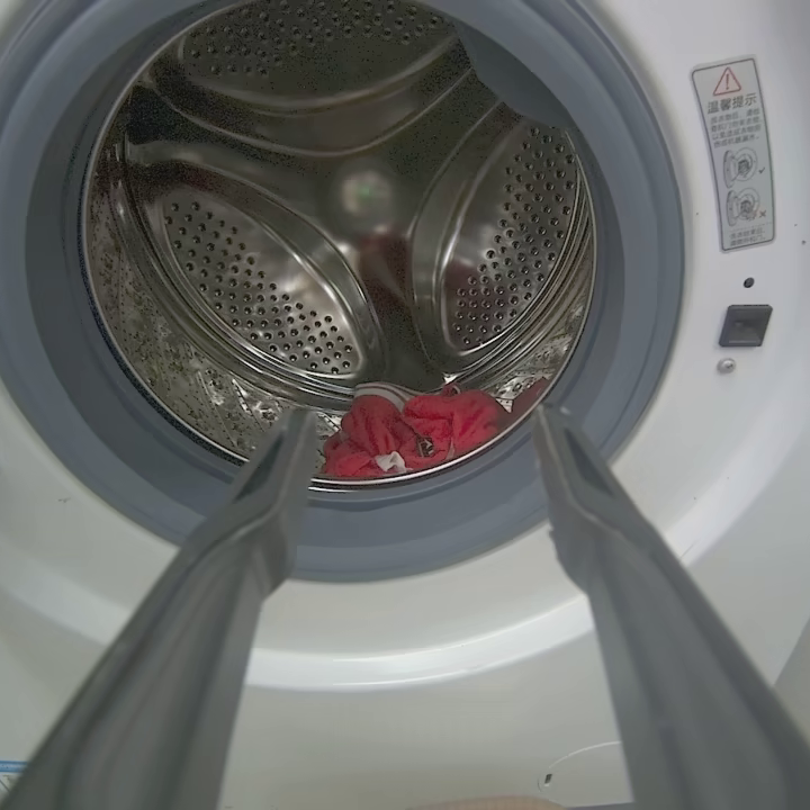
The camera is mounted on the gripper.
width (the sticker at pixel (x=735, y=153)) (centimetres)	2.6
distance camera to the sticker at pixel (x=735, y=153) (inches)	9.4
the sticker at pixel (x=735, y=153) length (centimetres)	8.2
